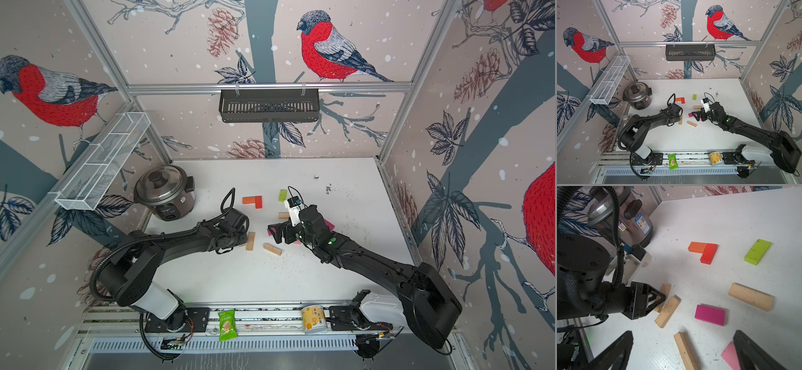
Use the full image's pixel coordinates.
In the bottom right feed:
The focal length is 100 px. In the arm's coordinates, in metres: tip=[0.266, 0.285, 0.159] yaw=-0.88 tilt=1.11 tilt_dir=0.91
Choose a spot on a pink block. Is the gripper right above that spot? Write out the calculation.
Pink block: at (729, 355)
Where the gripper would land: (712, 345)
Error right in the picture ≈ 0.031 m
Error up in the picture ≈ -0.014 m
Picture right, in the arm's axes = (cos(yaw), sin(yaw)) = (cos(-0.88), sin(-0.88)) = (0.637, -0.771)
Picture up, in the arm's axes = (-sin(yaw), cos(yaw)) = (0.771, 0.637)
Move = error right * picture right + error up * picture up = 0.031 * (0.637, -0.771) + (-0.014) * (0.771, 0.637) = (0.009, -0.033) m
New position = tip + move = (0.266, 0.285) + (0.009, -0.033) = (0.275, 0.252) m
Length of the move = sqrt(0.009^2 + (-0.033)^2) = 0.034 m
Lined up (within 0.02 m)? 0.034 >= 0.02, so no
